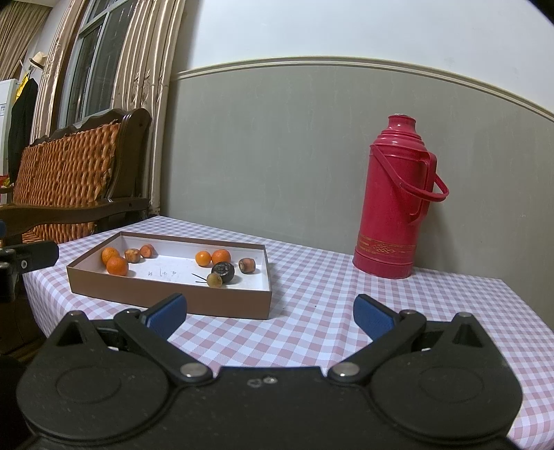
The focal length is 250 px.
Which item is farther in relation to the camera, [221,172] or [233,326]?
[221,172]

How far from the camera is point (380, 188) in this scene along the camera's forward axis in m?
0.51

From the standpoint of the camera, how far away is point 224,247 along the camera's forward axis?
52.8cm

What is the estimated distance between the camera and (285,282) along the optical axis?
0.48 meters

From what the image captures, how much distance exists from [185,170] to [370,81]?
0.67 m

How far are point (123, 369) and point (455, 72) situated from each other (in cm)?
88.2

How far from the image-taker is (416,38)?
512mm

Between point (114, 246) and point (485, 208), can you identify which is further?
point (485, 208)

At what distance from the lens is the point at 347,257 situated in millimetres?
648

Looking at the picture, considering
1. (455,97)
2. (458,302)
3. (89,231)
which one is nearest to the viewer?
(458,302)

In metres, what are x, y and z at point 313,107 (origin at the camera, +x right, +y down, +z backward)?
(0.118, -0.359, -0.662)

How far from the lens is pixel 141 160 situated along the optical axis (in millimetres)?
832

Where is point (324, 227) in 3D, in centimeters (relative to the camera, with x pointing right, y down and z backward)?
(14.9, -1.9, -71.9)

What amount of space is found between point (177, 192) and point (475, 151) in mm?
978

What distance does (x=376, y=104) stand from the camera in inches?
23.49

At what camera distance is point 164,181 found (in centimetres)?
90.7

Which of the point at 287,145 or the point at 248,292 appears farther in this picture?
the point at 287,145

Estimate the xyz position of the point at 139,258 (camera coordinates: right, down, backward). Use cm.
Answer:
(-26.5, 4.7, -46.7)

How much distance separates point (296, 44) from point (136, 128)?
1.995 feet

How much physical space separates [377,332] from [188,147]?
880 millimetres

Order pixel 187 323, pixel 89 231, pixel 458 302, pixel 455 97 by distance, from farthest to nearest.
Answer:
1. pixel 89 231
2. pixel 455 97
3. pixel 458 302
4. pixel 187 323

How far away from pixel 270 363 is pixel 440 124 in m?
0.69

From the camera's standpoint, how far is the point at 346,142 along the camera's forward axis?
0.65 meters
